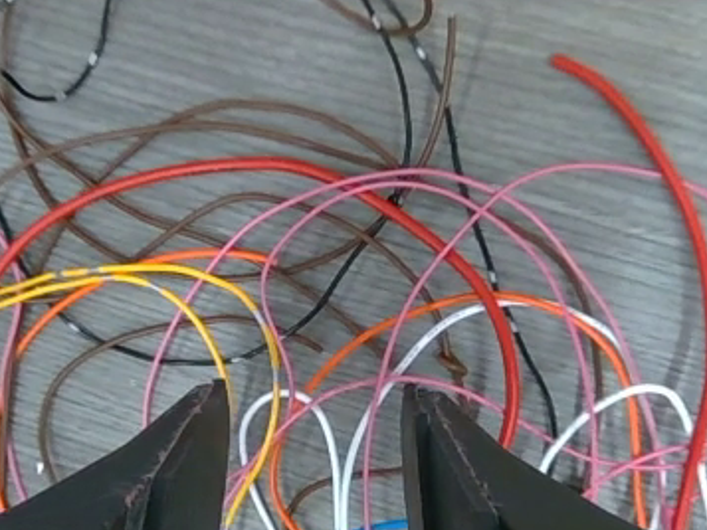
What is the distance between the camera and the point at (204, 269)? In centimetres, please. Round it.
Roughly 20 centimetres from the viewpoint.

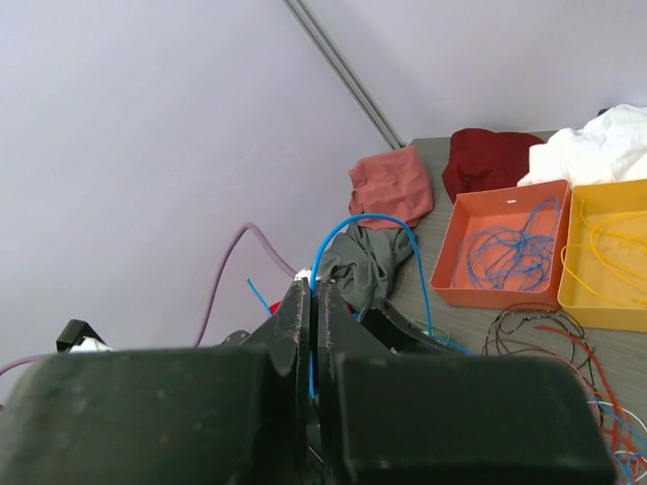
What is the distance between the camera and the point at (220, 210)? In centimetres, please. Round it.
Roughly 87 centimetres from the viewpoint.

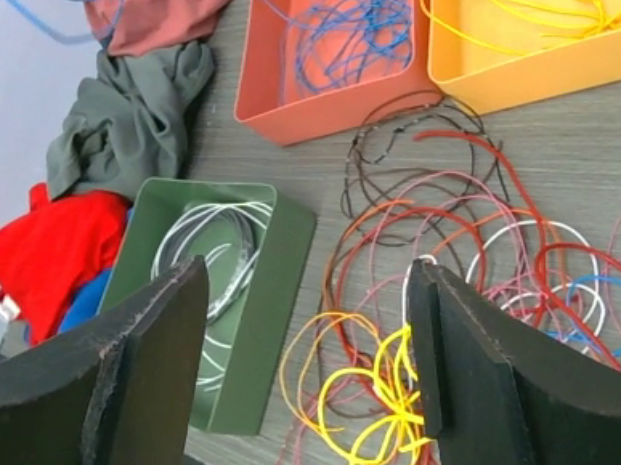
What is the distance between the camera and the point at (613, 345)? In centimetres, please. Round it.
Roughly 37 centimetres from the viewpoint.

